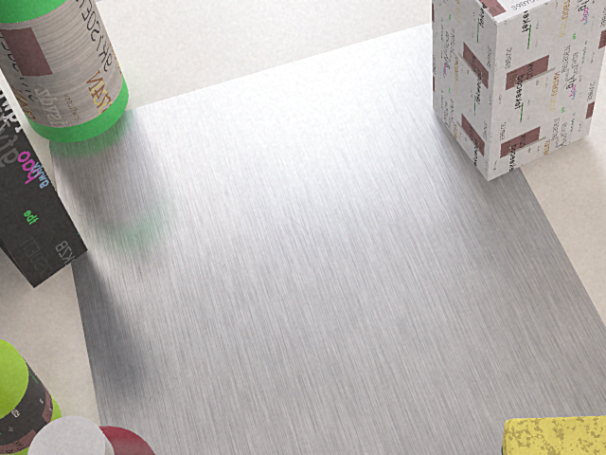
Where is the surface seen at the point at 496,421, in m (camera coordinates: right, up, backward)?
(0.097, -0.097, -0.497)

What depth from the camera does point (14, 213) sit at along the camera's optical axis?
0.527 m

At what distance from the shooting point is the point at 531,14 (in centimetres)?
48.2

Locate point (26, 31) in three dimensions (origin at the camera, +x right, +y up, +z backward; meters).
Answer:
(-0.153, 0.108, -0.555)

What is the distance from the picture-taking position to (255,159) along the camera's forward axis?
0.609 meters

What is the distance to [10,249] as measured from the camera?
54.1 centimetres

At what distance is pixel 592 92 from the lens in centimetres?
55.7

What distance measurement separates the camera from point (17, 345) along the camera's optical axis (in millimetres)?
557

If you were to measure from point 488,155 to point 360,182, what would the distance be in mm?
78

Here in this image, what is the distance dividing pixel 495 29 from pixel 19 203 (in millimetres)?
259

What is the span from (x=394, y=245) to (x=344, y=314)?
0.052 metres

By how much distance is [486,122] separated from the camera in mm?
542

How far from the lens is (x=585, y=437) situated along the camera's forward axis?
1.486 feet

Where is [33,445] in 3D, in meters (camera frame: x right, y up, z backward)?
(-0.102, -0.083, -0.382)

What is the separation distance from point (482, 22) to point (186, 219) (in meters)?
0.210

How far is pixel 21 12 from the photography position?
1.785ft
